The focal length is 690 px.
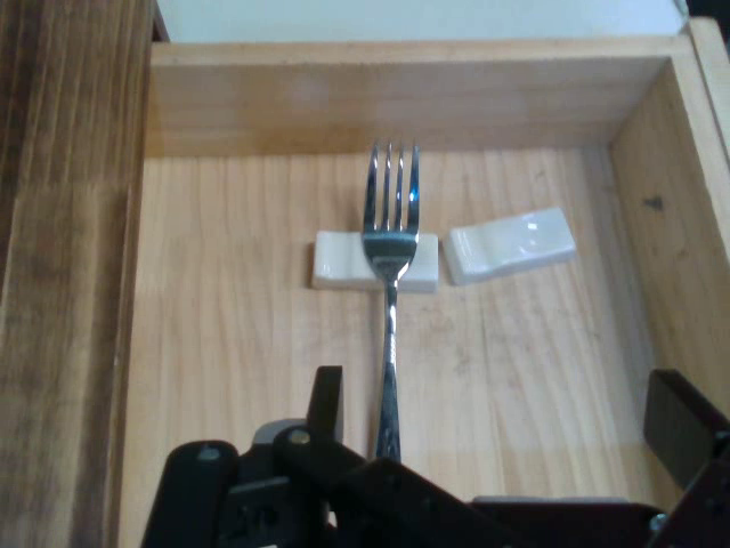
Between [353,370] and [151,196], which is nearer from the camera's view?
[353,370]

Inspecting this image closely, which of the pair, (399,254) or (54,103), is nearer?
(54,103)

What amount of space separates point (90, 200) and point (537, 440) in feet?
0.858

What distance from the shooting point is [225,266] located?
410 millimetres

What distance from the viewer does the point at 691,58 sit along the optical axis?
15.00 inches

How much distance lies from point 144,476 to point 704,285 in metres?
0.307

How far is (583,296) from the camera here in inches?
16.41

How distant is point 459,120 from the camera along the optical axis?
419 mm

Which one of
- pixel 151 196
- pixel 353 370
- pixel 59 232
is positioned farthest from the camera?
pixel 151 196

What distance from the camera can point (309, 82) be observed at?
1.243ft

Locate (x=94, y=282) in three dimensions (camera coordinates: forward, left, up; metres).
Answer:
(0.286, 0.112, -0.004)

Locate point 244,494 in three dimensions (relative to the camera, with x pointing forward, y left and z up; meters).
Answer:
(0.118, 0.021, -0.038)

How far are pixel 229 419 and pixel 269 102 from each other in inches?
7.03

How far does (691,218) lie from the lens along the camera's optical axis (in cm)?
36.4

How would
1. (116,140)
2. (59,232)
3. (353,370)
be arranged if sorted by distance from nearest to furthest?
(59,232)
(116,140)
(353,370)

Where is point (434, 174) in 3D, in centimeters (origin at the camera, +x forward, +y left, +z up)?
(44.3, -4.4, 6.4)

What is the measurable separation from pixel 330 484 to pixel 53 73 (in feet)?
0.919

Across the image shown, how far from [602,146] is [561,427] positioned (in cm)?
18.8

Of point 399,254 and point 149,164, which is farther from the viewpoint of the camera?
point 149,164

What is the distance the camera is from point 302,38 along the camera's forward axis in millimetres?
517

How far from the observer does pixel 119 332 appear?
284 millimetres

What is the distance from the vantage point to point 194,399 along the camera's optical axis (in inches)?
15.00

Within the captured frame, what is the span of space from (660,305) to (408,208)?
0.155 metres
